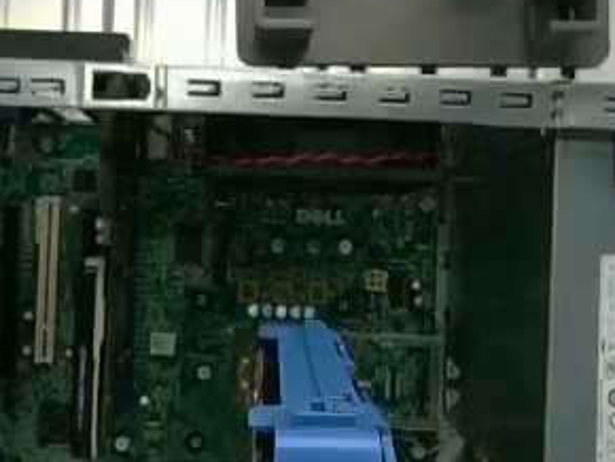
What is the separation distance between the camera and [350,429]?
140 millimetres

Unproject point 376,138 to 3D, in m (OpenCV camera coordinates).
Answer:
(0.025, -0.034, 0.310)

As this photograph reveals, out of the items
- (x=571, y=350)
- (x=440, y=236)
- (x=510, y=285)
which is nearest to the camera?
(x=571, y=350)

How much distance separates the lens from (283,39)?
450 millimetres

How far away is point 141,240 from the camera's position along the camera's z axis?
0.444m

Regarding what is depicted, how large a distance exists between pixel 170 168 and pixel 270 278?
79 millimetres

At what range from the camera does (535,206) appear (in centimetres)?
33.4

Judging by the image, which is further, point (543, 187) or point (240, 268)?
point (240, 268)

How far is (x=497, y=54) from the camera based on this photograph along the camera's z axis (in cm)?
47.3

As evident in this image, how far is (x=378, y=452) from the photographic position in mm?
131

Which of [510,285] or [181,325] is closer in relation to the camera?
[510,285]

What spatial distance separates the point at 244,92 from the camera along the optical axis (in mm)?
292

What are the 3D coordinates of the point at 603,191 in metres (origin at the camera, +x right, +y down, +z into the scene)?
(0.110, -0.015, 0.319)

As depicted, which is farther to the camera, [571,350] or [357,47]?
[357,47]

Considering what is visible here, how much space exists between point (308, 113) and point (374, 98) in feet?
0.078

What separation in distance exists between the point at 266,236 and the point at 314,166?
14.7 cm

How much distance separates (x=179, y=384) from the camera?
444mm

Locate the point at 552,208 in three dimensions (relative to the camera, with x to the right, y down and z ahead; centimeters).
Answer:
(9.1, -0.8, 31.8)

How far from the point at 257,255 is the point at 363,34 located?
0.136 meters

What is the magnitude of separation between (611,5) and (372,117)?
0.260m

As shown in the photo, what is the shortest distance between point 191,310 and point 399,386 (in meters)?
0.117

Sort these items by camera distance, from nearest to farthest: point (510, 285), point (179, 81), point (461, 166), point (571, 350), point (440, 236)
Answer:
point (179, 81)
point (571, 350)
point (510, 285)
point (461, 166)
point (440, 236)

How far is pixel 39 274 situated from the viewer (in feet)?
1.422
